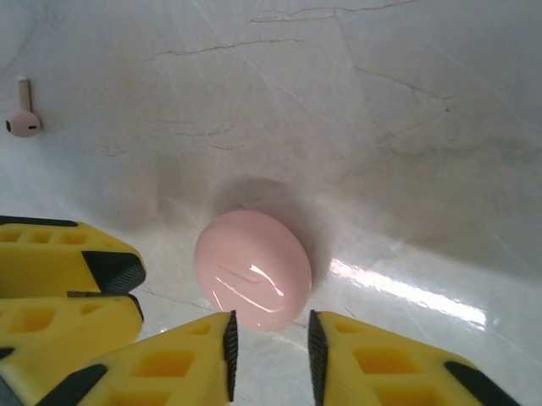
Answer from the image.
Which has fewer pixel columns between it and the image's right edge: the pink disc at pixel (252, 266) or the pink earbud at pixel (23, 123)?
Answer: The pink disc
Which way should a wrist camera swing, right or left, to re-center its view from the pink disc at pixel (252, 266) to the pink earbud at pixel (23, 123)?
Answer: Left
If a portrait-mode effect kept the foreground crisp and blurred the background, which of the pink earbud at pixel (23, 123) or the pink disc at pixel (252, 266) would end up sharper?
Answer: The pink disc
